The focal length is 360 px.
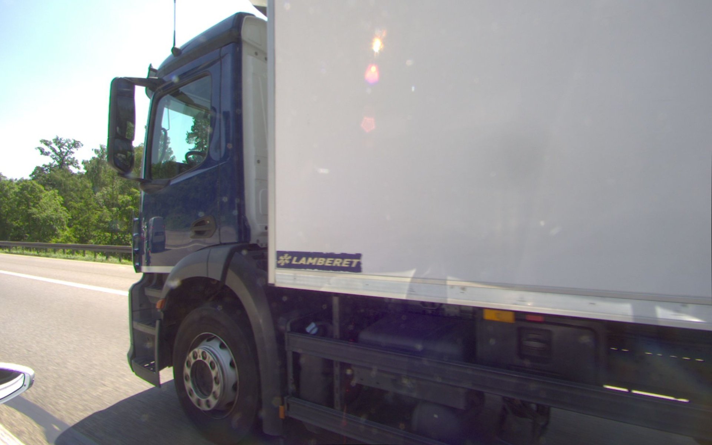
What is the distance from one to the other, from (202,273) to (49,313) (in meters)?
6.27

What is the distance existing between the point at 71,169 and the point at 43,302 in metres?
72.1

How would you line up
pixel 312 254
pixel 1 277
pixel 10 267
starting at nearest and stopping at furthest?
pixel 312 254 → pixel 1 277 → pixel 10 267

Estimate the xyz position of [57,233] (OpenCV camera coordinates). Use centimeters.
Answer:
(-3601, 49, 4380)

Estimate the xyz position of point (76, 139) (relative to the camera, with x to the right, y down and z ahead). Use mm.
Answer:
(-56342, -17416, 73325)

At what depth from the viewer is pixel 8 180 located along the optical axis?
53107 millimetres

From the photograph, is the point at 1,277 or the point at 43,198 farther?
the point at 43,198

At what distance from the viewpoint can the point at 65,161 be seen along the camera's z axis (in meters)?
73.1

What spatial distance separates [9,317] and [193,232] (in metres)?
6.11

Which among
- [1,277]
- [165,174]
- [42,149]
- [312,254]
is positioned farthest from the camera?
[42,149]

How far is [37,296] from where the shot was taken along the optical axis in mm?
8299

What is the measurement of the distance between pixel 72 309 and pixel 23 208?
211 ft

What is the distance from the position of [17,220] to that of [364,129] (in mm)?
83532

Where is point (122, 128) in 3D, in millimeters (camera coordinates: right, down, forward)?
(-1705, -704, 2648)

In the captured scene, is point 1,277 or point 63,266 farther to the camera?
point 63,266

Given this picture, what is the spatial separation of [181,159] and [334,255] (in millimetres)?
1852

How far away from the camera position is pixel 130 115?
105 inches

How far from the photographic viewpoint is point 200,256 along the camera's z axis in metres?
2.70

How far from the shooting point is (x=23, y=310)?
22.8 feet

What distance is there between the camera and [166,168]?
9.82 feet

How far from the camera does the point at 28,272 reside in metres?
12.8

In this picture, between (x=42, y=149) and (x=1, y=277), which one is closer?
(x=1, y=277)

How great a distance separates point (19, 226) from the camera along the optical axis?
60.3 metres
